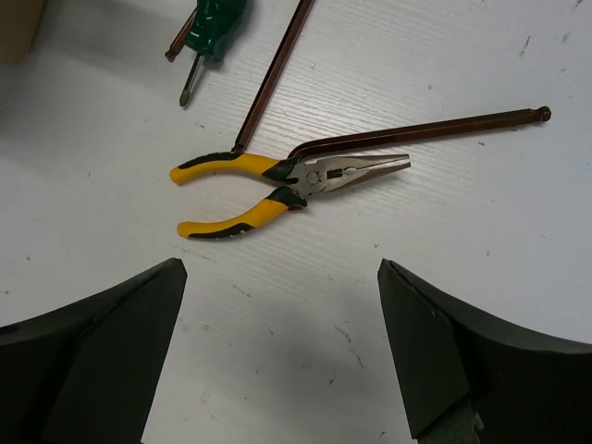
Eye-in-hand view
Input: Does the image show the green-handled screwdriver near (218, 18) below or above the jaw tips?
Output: above
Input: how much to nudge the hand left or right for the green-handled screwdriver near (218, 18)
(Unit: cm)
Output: left: 4.7 centimeters
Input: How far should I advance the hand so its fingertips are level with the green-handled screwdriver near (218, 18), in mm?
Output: about 178 millimeters
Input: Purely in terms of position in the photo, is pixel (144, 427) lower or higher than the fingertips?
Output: lower
